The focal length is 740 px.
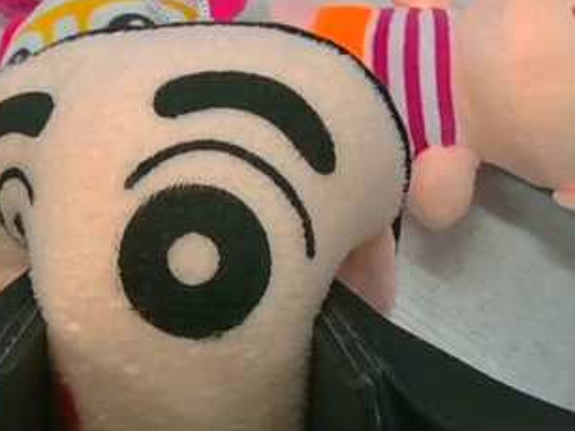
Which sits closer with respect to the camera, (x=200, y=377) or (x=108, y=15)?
(x=200, y=377)

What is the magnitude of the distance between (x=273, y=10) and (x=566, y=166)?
0.430 ft

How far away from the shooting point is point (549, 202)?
1.141ft

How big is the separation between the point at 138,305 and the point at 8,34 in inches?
12.50

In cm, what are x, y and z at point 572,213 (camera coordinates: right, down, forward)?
(12.3, -0.2, 34.5)

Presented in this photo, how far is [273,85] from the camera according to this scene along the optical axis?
0.116m

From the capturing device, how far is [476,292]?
13.33 inches

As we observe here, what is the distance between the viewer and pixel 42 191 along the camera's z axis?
11.2 centimetres

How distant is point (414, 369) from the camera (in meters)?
0.091

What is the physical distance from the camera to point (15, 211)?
0.409ft

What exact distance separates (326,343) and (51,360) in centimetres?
4.0

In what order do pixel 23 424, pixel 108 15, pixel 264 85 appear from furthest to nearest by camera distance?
pixel 108 15 > pixel 264 85 > pixel 23 424

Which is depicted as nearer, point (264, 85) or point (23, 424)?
point (23, 424)

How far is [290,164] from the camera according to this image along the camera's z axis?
0.111 m

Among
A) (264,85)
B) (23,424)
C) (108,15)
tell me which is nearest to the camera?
(23,424)

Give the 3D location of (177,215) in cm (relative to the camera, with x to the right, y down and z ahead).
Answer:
(-1.6, 0.0, 10.4)

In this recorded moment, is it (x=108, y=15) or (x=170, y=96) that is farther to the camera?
(x=108, y=15)

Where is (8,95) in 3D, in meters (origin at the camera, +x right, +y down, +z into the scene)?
(-0.051, -0.022, 0.129)

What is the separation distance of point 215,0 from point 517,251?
0.178m

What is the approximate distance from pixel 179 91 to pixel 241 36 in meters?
0.017

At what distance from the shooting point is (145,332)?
103mm

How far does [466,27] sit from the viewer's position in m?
0.298

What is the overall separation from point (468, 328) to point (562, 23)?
0.434 ft
